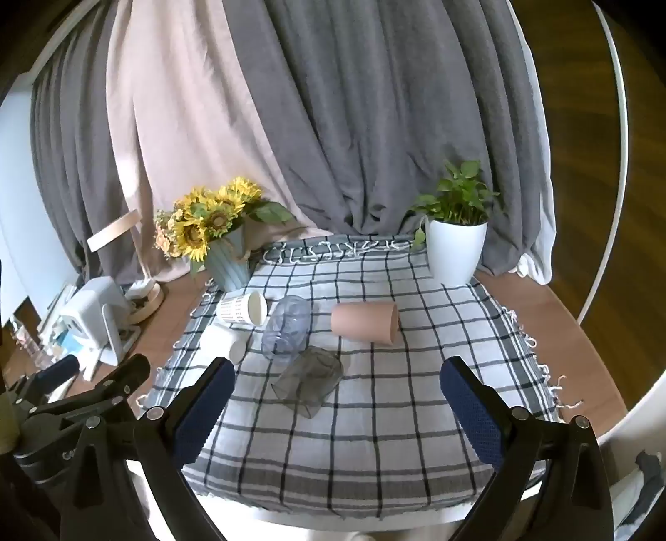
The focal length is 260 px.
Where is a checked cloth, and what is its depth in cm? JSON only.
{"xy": [375, 416], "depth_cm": 32.3}
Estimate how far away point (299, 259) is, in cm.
71.0
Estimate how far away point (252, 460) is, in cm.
27.8
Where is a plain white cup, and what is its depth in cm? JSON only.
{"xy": [223, 342], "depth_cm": 40.2}
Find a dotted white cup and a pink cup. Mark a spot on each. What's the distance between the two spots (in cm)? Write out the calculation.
Dotted white cup: pixel (242, 308), depth ≈ 47.4 cm
Pink cup: pixel (365, 323), depth ≈ 40.9 cm
Difference across the image ≈ 22.9 cm
Depth difference = 47.4 - 40.9 = 6.5 cm
Distance = √(difference across the image² + depth difference²) = √(22.9² + 6.5²) = 23.8 cm
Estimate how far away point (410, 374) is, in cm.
37.4
